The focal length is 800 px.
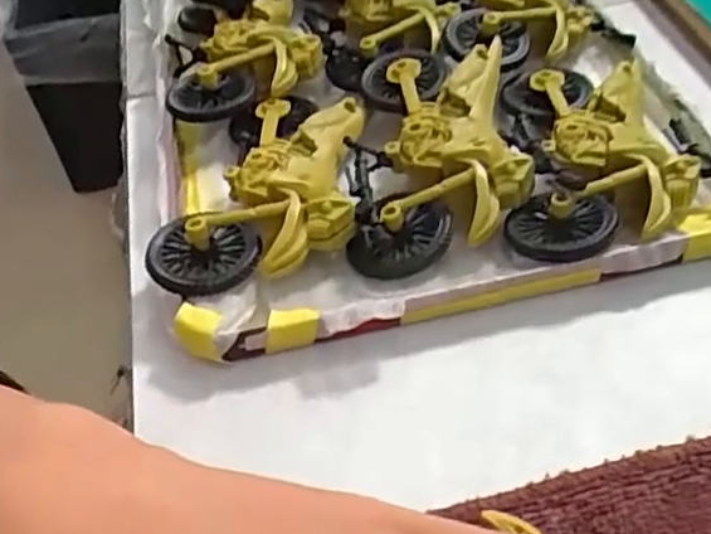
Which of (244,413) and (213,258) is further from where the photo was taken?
(213,258)

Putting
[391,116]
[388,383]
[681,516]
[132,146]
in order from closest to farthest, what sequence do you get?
[681,516]
[388,383]
[391,116]
[132,146]

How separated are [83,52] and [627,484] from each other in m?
1.309

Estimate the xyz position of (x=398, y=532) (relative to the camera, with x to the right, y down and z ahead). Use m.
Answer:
(0.010, 0.059, 0.179)

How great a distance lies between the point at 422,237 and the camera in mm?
277

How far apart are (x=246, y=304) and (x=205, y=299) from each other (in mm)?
13

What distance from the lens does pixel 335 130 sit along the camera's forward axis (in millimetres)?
311

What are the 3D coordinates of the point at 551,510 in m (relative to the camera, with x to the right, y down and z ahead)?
(0.052, 0.064, 0.208)

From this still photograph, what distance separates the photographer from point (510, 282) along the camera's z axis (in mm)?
258

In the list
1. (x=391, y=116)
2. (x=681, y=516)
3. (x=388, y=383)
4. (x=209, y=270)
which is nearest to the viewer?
(x=681, y=516)

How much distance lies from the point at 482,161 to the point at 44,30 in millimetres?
1289

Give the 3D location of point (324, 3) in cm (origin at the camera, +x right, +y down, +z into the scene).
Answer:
(-1.5, -13.0, 39.4)

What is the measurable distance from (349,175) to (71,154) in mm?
1314

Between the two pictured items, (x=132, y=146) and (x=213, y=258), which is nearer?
(x=213, y=258)

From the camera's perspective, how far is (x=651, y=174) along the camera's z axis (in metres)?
0.268

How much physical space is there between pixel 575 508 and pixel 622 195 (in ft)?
0.376

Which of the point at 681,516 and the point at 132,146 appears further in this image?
the point at 132,146

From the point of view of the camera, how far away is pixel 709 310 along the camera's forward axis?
257mm

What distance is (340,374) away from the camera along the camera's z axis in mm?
253

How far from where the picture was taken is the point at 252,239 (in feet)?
0.911

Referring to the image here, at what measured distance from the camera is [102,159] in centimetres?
145.1

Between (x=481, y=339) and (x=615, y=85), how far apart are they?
0.405 feet

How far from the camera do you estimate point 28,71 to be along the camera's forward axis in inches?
55.16
